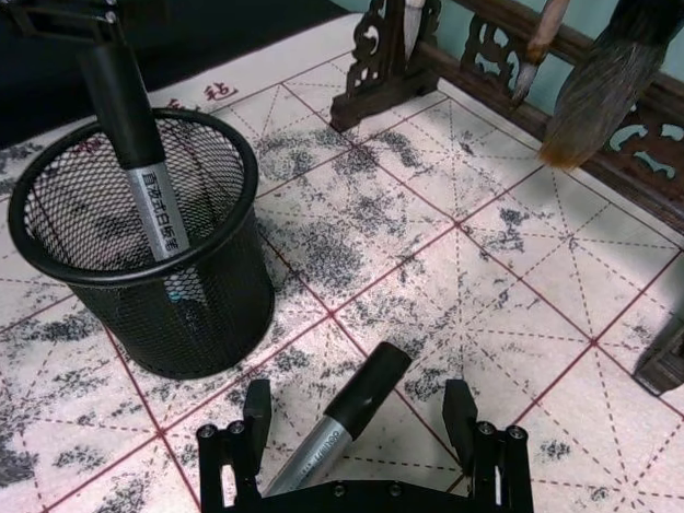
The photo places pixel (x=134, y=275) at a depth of 13.4 centimeters.
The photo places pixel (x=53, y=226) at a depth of 17.0 centimeters.
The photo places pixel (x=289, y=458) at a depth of 19.3 centimeters.
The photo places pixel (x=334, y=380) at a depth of 21.4 centimeters.
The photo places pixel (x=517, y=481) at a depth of 11.8 centimeters.
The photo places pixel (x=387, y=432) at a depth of 20.0 centimeters.
